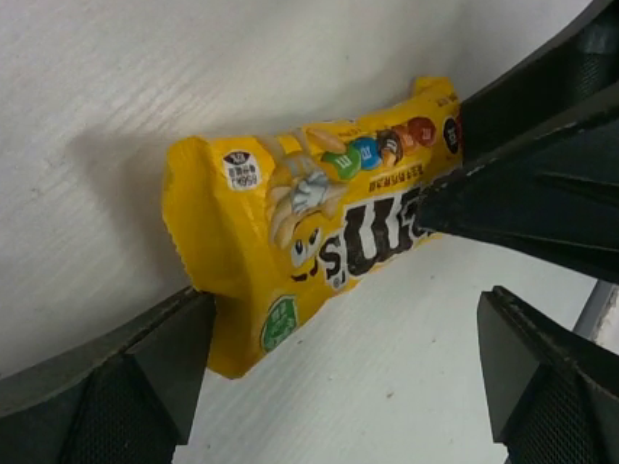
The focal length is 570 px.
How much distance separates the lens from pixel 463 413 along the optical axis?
263 millimetres

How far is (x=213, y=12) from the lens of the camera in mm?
156

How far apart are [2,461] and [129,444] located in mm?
37

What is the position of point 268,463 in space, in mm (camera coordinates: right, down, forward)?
(-13, 77, 190)

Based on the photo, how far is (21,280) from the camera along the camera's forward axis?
0.14 metres

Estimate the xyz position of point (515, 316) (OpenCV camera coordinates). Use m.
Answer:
(0.047, 0.020, 0.125)

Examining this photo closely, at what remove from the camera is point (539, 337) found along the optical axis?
108mm

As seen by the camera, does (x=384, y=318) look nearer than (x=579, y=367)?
No

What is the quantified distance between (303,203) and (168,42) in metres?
0.05

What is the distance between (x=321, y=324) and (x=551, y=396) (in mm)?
109

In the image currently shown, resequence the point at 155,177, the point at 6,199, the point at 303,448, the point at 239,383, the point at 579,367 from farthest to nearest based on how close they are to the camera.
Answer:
the point at 303,448 > the point at 239,383 > the point at 155,177 > the point at 6,199 > the point at 579,367

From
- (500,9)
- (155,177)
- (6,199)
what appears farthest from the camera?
(500,9)

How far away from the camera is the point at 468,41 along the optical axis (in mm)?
229

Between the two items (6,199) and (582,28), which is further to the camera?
(582,28)

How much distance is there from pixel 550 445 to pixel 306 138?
96 mm

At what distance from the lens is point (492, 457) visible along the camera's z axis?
11.26 inches

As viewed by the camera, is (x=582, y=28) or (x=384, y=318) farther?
(x=384, y=318)

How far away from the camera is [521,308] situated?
12.7 centimetres

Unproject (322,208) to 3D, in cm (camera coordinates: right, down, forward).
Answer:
(0.4, -0.6, 15.2)

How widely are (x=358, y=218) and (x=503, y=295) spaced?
0.157ft

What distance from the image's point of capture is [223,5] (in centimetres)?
15.8

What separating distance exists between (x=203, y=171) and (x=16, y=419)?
70mm

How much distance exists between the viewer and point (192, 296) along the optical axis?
0.472 feet
